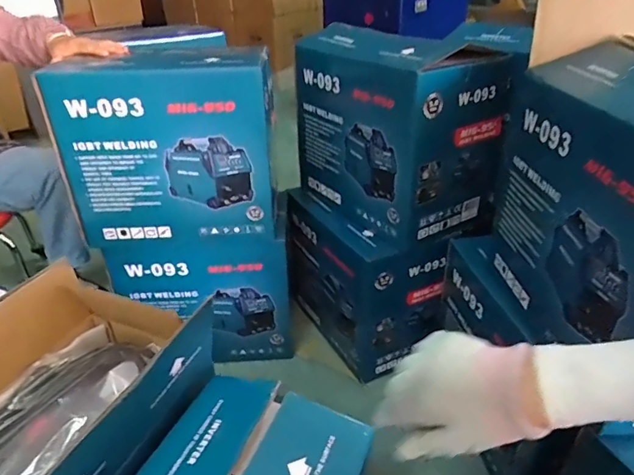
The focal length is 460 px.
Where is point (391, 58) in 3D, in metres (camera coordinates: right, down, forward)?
(0.138, -0.333, 0.858)

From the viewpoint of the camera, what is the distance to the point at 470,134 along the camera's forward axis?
2.862ft

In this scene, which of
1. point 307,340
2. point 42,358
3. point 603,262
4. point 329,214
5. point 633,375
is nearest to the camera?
point 633,375

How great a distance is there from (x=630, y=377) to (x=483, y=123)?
65.0 cm

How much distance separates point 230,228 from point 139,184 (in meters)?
0.196

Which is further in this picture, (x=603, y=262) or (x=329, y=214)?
(x=329, y=214)

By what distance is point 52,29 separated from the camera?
956mm

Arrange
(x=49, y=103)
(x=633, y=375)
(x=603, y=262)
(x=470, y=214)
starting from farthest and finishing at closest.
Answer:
1. (x=470, y=214)
2. (x=49, y=103)
3. (x=603, y=262)
4. (x=633, y=375)

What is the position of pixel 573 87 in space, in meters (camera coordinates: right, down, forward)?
(0.359, -0.210, 0.647)

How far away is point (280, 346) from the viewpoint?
1142 millimetres

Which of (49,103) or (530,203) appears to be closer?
(530,203)

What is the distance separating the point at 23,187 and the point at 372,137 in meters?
0.975

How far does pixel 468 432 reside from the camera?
35.4 cm

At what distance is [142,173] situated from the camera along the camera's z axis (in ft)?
2.918

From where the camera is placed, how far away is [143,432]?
582mm

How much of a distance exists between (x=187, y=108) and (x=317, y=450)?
0.609 meters

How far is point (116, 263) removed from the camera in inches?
39.16

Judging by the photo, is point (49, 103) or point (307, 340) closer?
point (49, 103)

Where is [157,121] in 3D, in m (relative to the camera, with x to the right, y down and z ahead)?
(-0.291, -0.212, 0.844)

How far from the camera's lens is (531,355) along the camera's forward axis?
35.9 centimetres

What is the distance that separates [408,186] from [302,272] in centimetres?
45.9

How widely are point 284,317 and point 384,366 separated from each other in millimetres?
261

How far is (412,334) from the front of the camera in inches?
42.29
